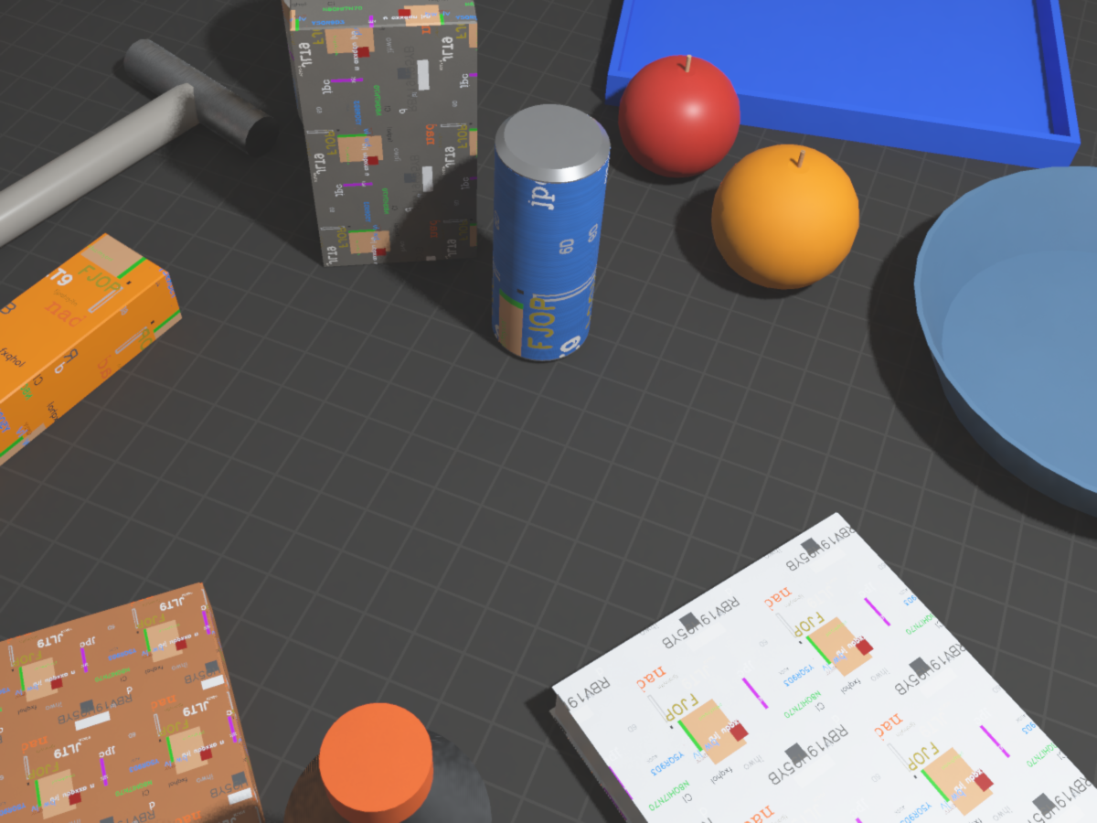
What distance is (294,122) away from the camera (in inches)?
29.39

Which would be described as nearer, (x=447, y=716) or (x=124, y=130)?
(x=447, y=716)

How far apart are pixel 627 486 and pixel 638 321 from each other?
0.361ft

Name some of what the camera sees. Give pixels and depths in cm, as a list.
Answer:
- hammer (137,136): 70.0 cm
- box (389,126): 60.0 cm

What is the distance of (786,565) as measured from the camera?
542mm

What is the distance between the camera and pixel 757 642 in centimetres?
51.9

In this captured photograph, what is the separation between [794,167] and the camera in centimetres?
63.3

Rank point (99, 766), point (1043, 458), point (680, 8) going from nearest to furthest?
point (99, 766), point (1043, 458), point (680, 8)

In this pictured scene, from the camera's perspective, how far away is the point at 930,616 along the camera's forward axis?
0.53 m

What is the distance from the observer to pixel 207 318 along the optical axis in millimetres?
647

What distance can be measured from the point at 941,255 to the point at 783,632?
25.5 centimetres

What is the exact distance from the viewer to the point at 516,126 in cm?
55.0

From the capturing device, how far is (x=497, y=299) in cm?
61.8

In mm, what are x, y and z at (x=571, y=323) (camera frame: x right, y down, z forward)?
(12, -46, 618)

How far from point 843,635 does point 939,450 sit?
0.14 m

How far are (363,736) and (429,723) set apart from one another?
7.78 inches

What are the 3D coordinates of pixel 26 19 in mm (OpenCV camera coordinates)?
(-346, -260, 795)

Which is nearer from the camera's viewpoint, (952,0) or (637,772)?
(637,772)
